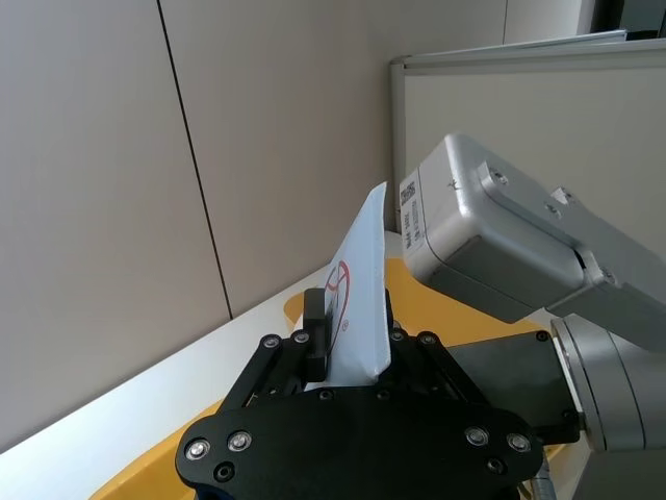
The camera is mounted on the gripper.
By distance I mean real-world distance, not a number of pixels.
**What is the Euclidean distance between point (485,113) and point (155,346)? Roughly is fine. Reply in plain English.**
Estimated: 620 millimetres.

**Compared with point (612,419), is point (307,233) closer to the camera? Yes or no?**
no

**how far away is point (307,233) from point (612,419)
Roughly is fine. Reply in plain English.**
I get 616 millimetres.

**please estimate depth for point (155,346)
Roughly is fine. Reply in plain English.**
Roughly 580 millimetres from the viewpoint.

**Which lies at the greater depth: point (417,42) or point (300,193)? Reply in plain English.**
Point (417,42), it's more distant.

